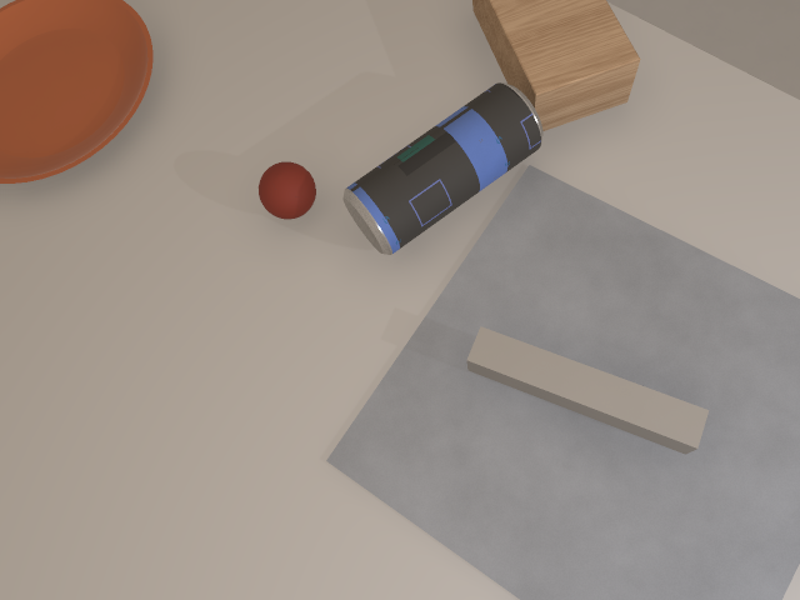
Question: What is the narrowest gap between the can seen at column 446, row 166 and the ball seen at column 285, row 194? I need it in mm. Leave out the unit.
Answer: 25

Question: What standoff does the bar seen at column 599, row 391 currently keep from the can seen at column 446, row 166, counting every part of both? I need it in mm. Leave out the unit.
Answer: 77

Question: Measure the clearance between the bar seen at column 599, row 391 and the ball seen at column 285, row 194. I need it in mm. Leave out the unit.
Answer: 149

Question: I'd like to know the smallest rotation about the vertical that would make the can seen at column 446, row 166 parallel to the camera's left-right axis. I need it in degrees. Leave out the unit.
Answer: 36

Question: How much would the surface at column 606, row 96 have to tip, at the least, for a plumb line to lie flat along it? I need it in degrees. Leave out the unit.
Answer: 0

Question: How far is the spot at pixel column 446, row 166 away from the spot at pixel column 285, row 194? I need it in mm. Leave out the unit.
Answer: 110

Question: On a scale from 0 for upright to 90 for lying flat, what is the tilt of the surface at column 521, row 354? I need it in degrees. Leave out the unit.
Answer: 90

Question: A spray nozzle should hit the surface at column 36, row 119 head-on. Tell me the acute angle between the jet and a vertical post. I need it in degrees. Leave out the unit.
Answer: 0

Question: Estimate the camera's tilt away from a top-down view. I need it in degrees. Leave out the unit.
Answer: 22

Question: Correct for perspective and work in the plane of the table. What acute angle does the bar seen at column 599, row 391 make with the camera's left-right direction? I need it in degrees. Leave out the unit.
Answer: 24

